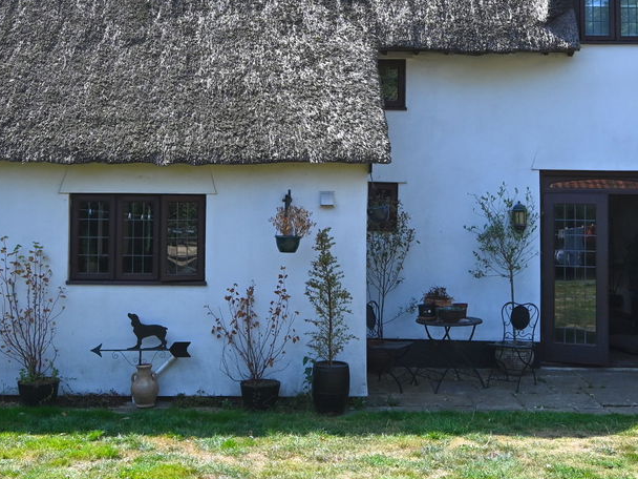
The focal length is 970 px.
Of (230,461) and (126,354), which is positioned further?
(126,354)

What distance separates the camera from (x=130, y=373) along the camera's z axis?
10.1 m

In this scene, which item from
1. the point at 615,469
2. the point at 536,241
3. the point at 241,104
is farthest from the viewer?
the point at 536,241

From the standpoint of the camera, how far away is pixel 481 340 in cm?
1155

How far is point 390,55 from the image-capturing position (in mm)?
11415

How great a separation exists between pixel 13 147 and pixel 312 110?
298cm

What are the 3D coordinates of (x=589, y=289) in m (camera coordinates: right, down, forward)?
(3.28, 0.59, 11.82)

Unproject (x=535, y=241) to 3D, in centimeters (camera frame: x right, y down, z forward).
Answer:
(261, 1, 1169)

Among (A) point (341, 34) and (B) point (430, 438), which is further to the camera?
(A) point (341, 34)

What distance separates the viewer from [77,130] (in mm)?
9641

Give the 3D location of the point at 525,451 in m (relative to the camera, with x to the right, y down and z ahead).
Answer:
(1.64, 1.67, 7.81)

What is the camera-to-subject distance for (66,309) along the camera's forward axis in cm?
1003

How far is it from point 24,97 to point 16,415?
10.5 ft

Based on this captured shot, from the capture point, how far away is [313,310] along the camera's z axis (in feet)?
32.7

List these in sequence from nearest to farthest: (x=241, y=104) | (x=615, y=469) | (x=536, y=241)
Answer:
(x=615, y=469), (x=241, y=104), (x=536, y=241)

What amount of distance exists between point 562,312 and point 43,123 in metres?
6.44

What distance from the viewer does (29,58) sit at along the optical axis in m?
10.3

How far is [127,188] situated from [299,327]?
7.45ft

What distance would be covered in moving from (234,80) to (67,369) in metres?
3.44

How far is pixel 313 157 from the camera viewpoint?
932 cm

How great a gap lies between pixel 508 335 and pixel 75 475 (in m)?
6.06

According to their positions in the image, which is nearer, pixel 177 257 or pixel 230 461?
pixel 230 461

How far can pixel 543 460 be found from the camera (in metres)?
7.51
